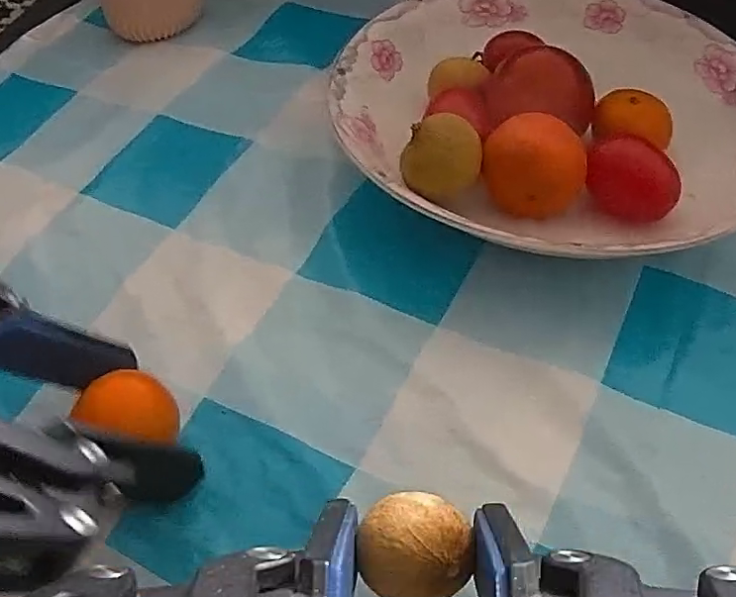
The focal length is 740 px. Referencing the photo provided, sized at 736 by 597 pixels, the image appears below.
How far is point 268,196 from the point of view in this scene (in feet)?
0.91

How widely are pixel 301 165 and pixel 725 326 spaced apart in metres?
0.17

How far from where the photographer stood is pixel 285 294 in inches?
9.67

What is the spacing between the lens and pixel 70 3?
40.0 centimetres

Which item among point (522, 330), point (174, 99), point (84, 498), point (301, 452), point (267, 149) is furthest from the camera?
point (174, 99)

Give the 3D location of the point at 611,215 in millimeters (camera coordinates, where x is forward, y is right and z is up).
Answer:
(244, 83, 29)

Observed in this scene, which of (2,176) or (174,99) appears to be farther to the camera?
(174,99)

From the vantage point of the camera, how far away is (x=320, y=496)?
19.8cm

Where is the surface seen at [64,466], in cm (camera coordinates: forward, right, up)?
(14.4, -6.4, -3.4)

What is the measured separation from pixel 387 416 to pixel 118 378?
0.08 m

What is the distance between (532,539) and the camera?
0.18 m

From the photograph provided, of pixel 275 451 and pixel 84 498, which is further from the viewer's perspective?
pixel 275 451

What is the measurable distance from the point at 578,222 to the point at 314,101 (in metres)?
0.13

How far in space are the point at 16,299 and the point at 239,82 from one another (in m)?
0.18

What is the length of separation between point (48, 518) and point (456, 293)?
151 millimetres

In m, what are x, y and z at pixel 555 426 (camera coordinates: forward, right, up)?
(0.206, 0.054, -0.037)

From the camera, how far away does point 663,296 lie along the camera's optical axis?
233 mm

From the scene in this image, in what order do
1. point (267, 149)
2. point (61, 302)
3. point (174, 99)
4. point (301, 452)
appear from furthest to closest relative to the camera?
point (174, 99)
point (267, 149)
point (61, 302)
point (301, 452)

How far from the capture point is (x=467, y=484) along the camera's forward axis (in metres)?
0.20

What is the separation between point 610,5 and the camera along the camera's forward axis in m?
0.31

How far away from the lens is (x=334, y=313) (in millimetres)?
239

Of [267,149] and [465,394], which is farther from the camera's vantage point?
[267,149]

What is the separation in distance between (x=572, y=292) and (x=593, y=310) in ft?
0.03
